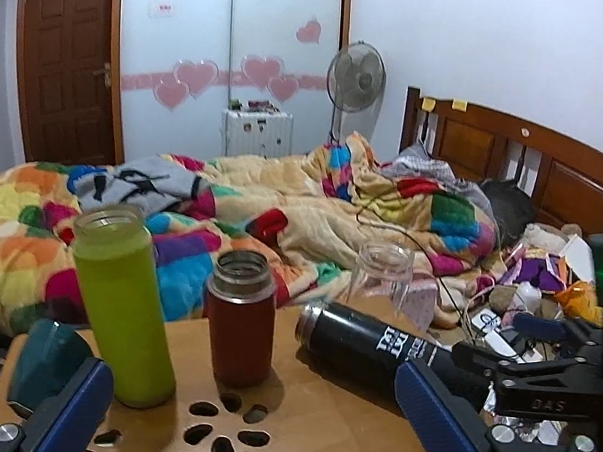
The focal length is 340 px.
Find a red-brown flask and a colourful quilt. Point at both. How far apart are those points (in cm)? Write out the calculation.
Red-brown flask: at (240, 292), depth ≈ 27.0 cm
Colourful quilt: at (7, 255), depth ≈ 50.7 cm
Difference across the image ≈ 44.9 cm
Depth difference = 50.7 - 27.0 = 23.7 cm
Total distance = sqrt(difference across the image^2 + depth difference^2) = sqrt(44.9^2 + 23.7^2) = 50.8 cm
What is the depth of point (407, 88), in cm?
153.5
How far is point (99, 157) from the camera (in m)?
2.514
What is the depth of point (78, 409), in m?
0.082
